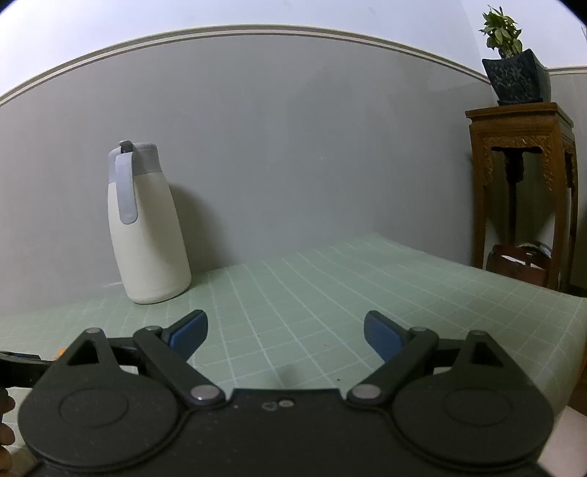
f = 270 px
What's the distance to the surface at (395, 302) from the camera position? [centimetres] 33
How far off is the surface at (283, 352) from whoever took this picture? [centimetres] 27
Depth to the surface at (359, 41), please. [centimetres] 58
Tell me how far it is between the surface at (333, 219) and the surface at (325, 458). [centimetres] 63
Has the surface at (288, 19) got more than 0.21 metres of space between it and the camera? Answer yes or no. yes
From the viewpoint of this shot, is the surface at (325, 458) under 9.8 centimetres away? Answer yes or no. yes
